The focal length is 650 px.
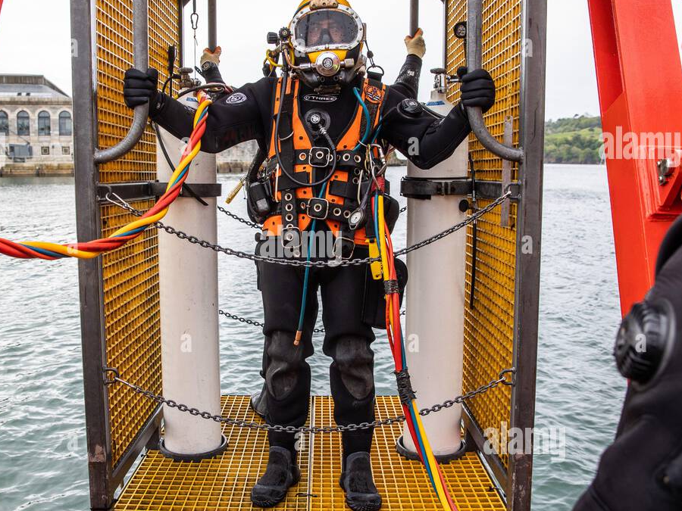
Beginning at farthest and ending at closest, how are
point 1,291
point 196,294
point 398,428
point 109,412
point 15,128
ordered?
point 15,128, point 1,291, point 398,428, point 196,294, point 109,412

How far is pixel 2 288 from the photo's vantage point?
1264cm

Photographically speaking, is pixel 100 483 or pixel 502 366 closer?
pixel 100 483

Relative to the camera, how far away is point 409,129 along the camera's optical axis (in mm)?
3535

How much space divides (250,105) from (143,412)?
1.99 metres

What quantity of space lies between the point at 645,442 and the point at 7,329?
410 inches

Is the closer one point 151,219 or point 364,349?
point 151,219

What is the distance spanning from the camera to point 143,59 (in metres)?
2.83

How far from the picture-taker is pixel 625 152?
2796 mm

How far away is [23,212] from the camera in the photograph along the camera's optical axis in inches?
1131

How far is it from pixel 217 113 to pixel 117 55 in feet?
2.42

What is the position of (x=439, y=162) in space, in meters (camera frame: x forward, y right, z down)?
(3.53, 0.52, -0.49)

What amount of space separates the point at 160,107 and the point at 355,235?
118 cm

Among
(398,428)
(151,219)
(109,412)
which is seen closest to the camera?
(151,219)

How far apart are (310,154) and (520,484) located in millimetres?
1925

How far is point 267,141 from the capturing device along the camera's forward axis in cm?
364

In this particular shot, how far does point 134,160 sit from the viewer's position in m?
3.89

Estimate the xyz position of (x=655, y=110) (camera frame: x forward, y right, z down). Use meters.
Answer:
(2.75, 1.27, -0.59)

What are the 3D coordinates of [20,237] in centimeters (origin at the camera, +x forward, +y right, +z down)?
(1982, -997, -57)

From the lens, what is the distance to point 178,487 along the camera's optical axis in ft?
11.7

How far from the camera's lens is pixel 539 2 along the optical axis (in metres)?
2.91

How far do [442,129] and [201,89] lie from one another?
1.37 m
